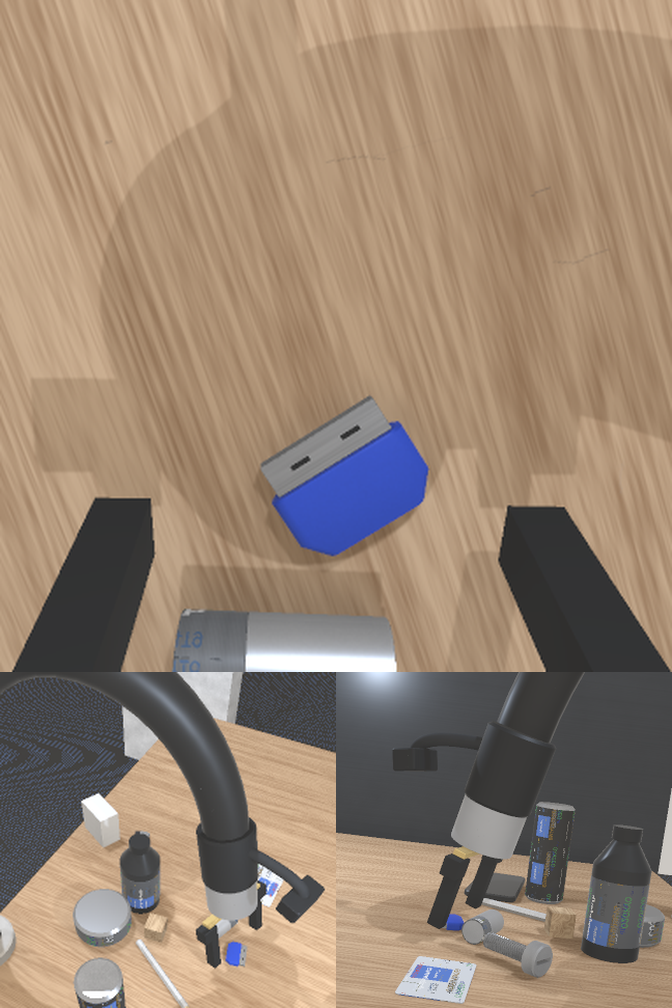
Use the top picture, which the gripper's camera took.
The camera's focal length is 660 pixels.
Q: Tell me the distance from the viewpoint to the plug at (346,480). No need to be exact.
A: In camera coordinates, the plug at (346,480) has a depth of 16cm.
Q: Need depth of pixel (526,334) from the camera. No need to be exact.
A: Along the camera's viewing axis, pixel (526,334) is 17cm out.
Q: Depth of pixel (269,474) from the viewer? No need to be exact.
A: Seen from the camera, pixel (269,474) lies at a depth of 16cm.
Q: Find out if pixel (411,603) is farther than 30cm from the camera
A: No
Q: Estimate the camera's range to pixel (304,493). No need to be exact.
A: The camera sees pixel (304,493) at a depth of 16cm.
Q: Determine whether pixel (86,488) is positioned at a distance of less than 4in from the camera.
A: No
